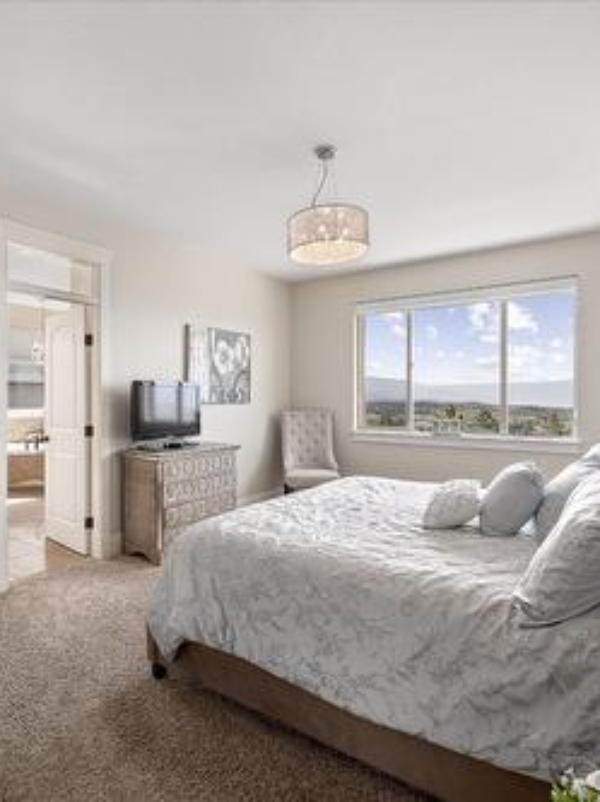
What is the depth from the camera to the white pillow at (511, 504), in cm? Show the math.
Edge pixels: (531, 463), (489, 535)
Real size parallel to the image plane ~ 36.2 cm
Size in the image = sqrt((531 - 489)**2 + (535 - 463)**2) = 83 px
Focal length ~ 510 px
Depth = focal length * real size / size in the image = 510 * 36.2 / 83 = 222.4 cm
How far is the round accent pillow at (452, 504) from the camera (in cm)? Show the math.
Edge pixels: (426, 504), (481, 504)
Real size parallel to the image plane ~ 24.5 cm
Size in the image = 481 - 426 = 55 px
Depth = focal length * real size / size in the image = 510 * 24.5 / 55 = 227.2 cm
